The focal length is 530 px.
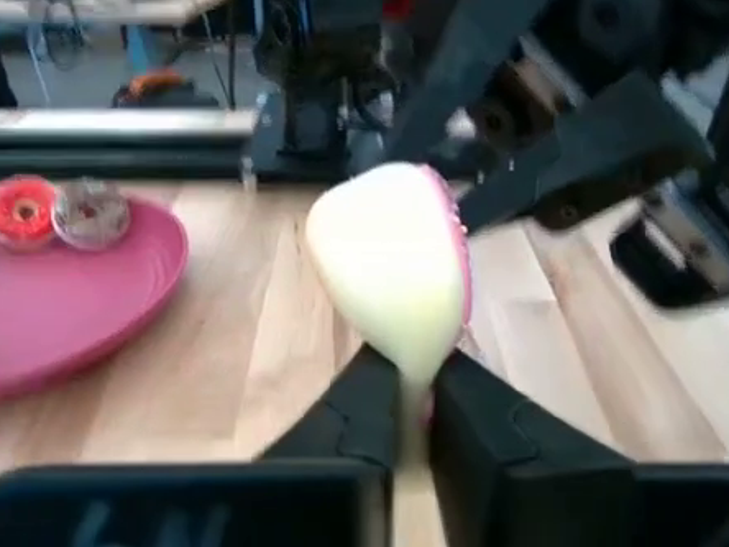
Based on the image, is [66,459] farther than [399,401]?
Yes

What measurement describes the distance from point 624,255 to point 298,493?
177mm

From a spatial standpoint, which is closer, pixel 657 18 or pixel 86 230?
pixel 657 18

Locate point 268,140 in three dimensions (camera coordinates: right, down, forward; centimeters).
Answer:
(-8.6, -11.9, 47.6)

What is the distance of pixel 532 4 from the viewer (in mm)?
130

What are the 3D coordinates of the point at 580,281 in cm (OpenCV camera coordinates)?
(14.3, 0.5, 35.2)

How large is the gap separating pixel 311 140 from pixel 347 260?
37.3 cm

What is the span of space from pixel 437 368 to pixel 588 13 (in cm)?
11.2

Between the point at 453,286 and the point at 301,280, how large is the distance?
0.27 m

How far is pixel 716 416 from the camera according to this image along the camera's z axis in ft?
0.86

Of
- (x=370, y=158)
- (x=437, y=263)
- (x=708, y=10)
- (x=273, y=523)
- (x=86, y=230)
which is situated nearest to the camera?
(x=273, y=523)

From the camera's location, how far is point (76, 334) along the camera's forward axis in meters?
0.30

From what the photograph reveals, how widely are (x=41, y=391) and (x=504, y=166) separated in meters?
0.26

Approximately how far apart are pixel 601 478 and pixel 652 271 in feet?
0.54

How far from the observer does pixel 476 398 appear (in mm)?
76

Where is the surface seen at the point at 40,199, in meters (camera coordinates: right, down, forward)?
(-0.228, -0.052, 0.370)

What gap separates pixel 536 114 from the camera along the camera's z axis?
0.16 meters

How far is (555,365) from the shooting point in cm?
28.9

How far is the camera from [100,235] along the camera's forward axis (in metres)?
0.36

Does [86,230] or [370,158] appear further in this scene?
[370,158]

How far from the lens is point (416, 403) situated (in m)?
0.09

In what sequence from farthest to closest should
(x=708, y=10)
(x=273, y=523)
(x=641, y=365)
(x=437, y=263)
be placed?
(x=641, y=365) → (x=708, y=10) → (x=437, y=263) → (x=273, y=523)

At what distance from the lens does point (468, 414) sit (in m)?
0.07
